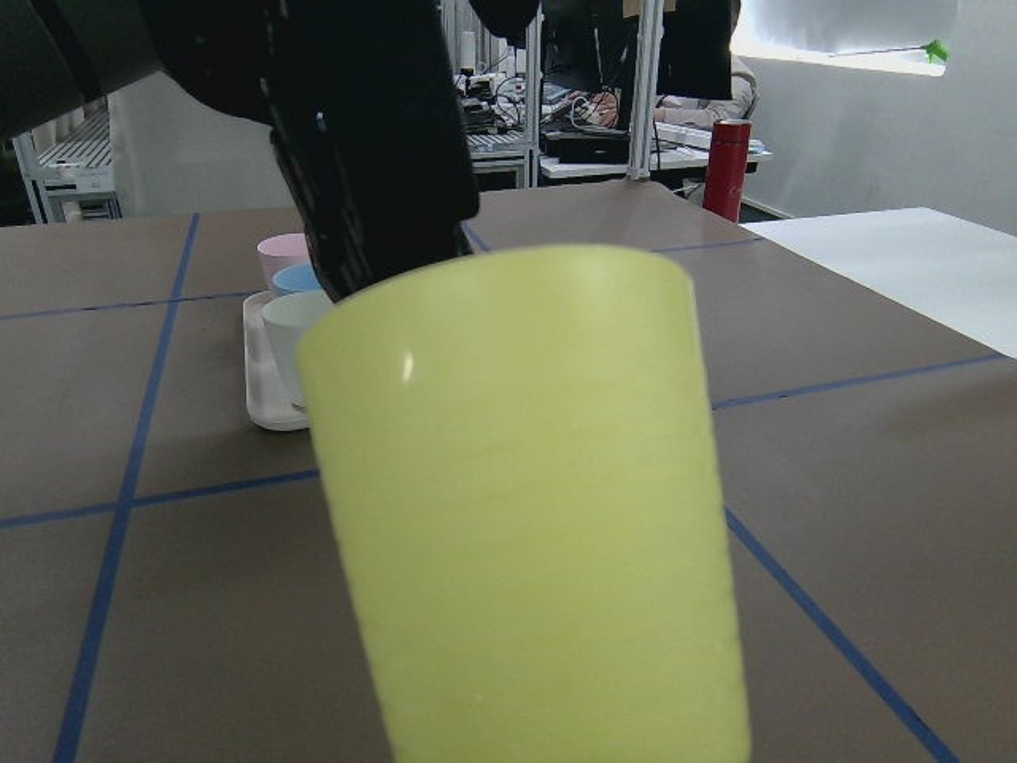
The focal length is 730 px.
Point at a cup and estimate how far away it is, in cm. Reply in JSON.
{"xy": [510, 404], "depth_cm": 11.9}
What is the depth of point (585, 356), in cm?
12.2
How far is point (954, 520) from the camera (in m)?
0.50
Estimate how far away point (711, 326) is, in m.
0.79
